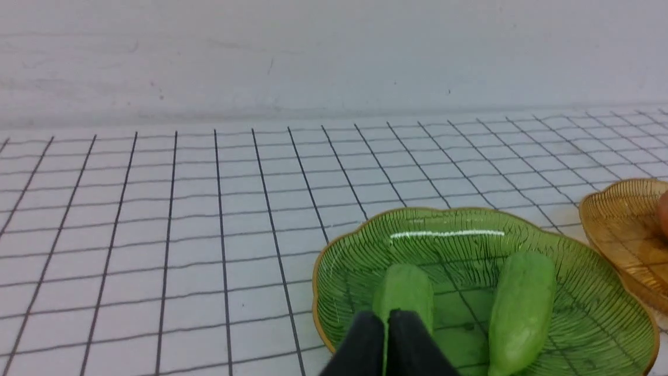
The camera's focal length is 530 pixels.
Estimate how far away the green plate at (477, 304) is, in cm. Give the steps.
Actual span ~ 24.8 cm
Edges: (328, 245), (647, 372)
Span in pixels = sqrt((647 - 328)**2 + (372 - 245)**2) = 343 px
Depth = focal length * actual span / span in pixels = 530 * 24.8 / 343 = 38.3 cm
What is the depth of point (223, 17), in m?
0.668
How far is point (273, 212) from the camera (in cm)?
54.4
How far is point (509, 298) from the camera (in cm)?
38.9
